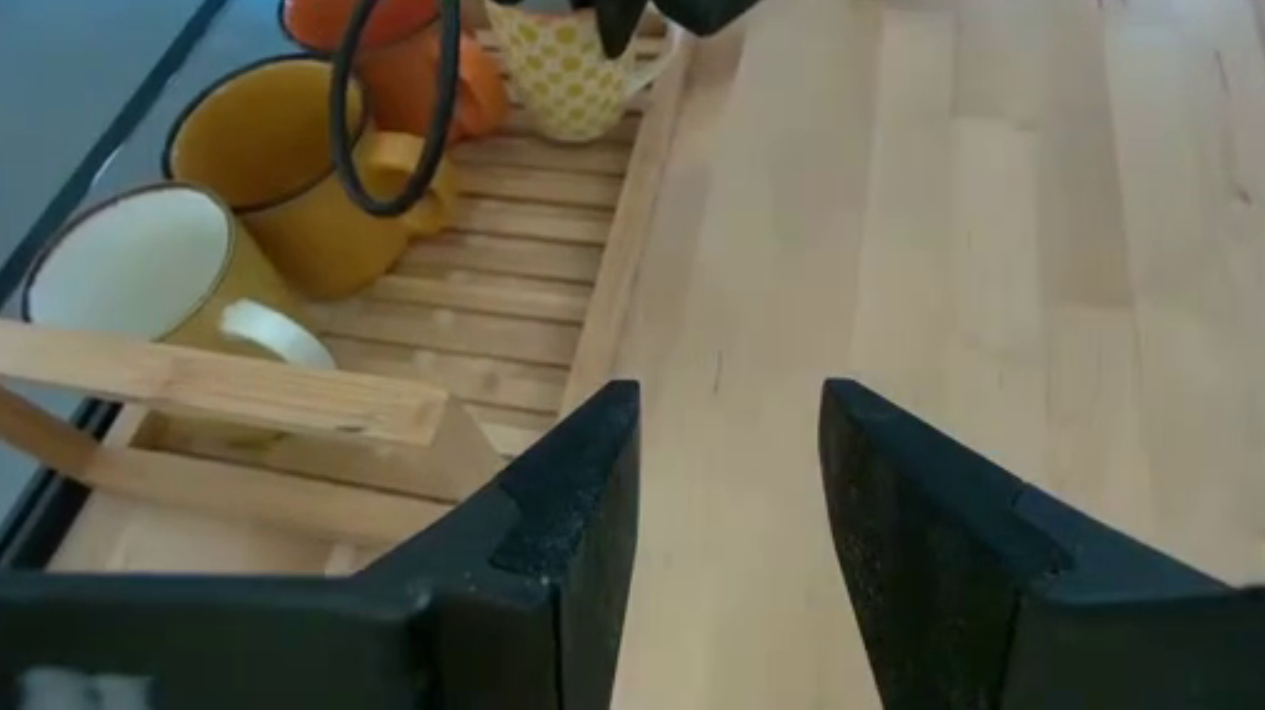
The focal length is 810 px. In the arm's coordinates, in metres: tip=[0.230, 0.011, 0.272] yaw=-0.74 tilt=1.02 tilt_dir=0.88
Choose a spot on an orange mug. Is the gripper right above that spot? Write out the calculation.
Orange mug: pixel (398, 56)
Where the gripper would land: below the picture
Error right in the picture ≈ -0.173 m
Error up in the picture ≈ 0.328 m
Picture right, in the arm's axes = (cos(yaw), sin(yaw)) = (cos(-0.74), sin(-0.74)) = (0.738, -0.674)
Picture up, in the arm's axes = (-sin(yaw), cos(yaw)) = (0.674, 0.738)
Move = error right · picture right + error up · picture up = -0.173 · (0.738, -0.674) + 0.328 · (0.674, 0.738) = (0.093, 0.359) m
Target = tip + move = (0.230, 0.011) + (0.093, 0.359) = (0.323, 0.370) m
Length of the move = √(0.093² + 0.359²) = 0.371 m
Lined up (within 0.02 m)? 0.371 ≥ 0.02, so no
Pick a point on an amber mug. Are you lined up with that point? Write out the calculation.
Amber mug: pixel (248, 138)
Where the gripper would land: below the picture
Error right in the picture ≈ -0.261 m
Error up in the picture ≈ 0.292 m
Picture right, in the arm's axes = (cos(yaw), sin(yaw)) = (cos(-0.74), sin(-0.74)) = (0.738, -0.674)
Picture up, in the arm's axes = (-sin(yaw), cos(yaw)) = (0.674, 0.738)
Move = error right · picture right + error up · picture up = -0.261 · (0.738, -0.674) + 0.292 · (0.674, 0.738) = (0.004, 0.391) m
Target = tip + move = (0.230, 0.011) + (0.004, 0.391) = (0.234, 0.402) m
Length of the move = √(0.004² + 0.391²) = 0.391 m
Lined up (within 0.02 m)? 0.391 ≥ 0.02, so no
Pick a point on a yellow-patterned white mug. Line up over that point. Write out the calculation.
Yellow-patterned white mug: pixel (576, 86)
Where the gripper would land: below the picture
Error right in the picture ≈ -0.073 m
Error up in the picture ≈ 0.325 m
Picture right, in the arm's axes = (cos(yaw), sin(yaw)) = (cos(-0.74), sin(-0.74)) = (0.738, -0.674)
Picture up, in the arm's axes = (-sin(yaw), cos(yaw)) = (0.674, 0.738)
Move = error right · picture right + error up · picture up = -0.073 · (0.738, -0.674) + 0.325 · (0.674, 0.738) = (0.165, 0.289) m
Target = tip + move = (0.230, 0.011) + (0.165, 0.289) = (0.395, 0.300) m
Length of the move = √(0.165² + 0.289²) = 0.333 m
Lined up already (within 0.02 m)? 0.333 ≥ 0.02, so no
